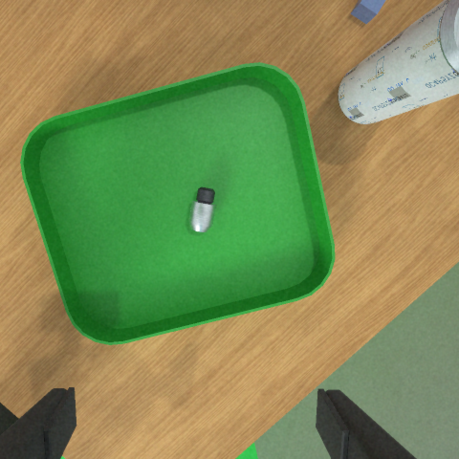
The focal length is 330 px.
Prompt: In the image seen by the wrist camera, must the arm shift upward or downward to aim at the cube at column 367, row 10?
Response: up

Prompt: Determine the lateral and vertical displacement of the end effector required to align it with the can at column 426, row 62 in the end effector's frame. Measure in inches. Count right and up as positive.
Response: 5.2, 6.0

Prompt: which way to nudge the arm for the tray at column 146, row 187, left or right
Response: left

